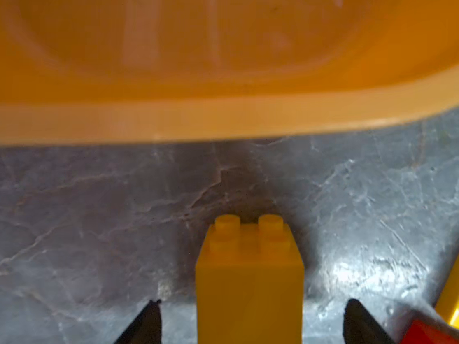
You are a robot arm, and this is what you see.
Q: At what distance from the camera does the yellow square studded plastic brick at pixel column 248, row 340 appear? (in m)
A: 0.082
